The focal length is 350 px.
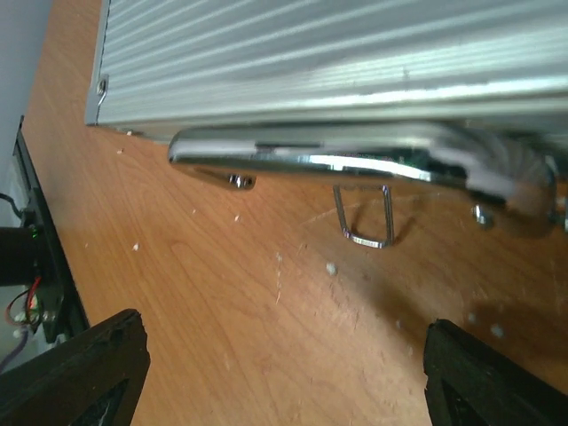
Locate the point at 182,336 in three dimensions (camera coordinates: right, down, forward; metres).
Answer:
(-0.057, 0.070, 0.193)

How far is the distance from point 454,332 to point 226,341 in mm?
115

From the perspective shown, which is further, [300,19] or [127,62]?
[127,62]

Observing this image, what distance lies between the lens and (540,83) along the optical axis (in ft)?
0.13

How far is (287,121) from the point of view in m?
0.07

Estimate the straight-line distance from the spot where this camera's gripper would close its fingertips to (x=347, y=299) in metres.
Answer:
0.04

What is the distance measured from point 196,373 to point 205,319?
0.096 feet

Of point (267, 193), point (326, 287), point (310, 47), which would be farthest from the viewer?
point (267, 193)

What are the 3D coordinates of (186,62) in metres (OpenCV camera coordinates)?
(-0.026, -0.040, 0.092)

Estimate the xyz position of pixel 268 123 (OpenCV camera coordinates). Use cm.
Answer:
(-0.3, -1.9, 7.7)

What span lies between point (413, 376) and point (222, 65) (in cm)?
10.4

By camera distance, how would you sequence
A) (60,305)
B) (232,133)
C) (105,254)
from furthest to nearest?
(60,305) > (105,254) > (232,133)

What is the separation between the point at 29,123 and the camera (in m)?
0.51

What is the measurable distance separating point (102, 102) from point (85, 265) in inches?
8.67

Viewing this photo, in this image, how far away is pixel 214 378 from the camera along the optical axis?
0.561 ft

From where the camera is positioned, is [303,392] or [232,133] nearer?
[232,133]

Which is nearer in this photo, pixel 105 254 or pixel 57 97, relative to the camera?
pixel 105 254

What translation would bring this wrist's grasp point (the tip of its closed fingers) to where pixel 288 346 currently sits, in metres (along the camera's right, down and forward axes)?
(0.001, 0.022, 0.045)

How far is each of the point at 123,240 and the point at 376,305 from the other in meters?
0.20

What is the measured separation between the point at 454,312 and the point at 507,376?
0.04m

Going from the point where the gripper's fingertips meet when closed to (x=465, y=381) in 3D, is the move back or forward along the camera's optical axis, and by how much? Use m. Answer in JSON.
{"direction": "back", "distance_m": 0.022}

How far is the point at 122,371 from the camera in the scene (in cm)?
8.1

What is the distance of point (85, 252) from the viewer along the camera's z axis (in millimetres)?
306

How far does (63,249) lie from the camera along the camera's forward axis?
1.148ft

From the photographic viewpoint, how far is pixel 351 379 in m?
0.12

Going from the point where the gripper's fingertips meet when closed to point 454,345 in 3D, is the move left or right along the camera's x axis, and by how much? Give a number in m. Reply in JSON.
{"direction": "right", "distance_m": 0.037}

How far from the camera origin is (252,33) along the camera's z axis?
0.244 feet
